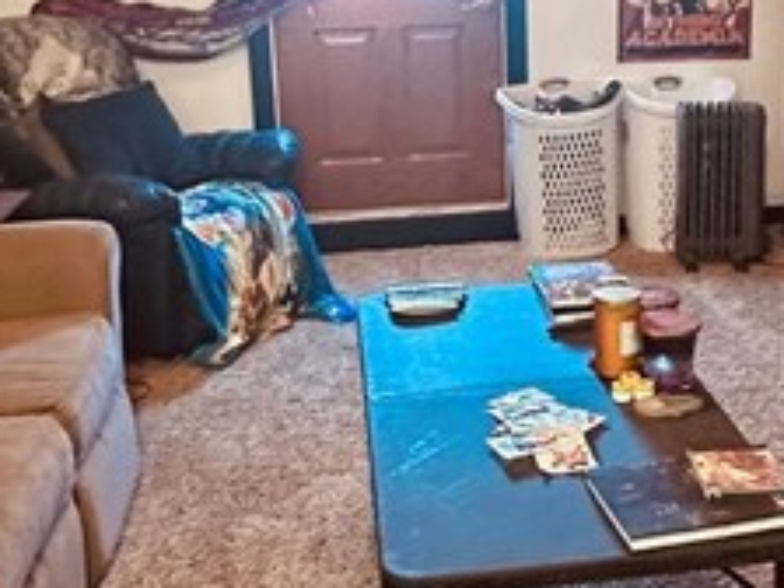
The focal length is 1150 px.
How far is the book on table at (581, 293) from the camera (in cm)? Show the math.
Opposite edges: (535, 295), (634, 284)
True span ≈ 22.8 cm
Span in pixels = √((634 - 535)² + (295 - 284)²) = 100 px
Distance from the camera = focal length × true span / span in pixels = 1150 × 22.8 / 100 = 262.2 cm
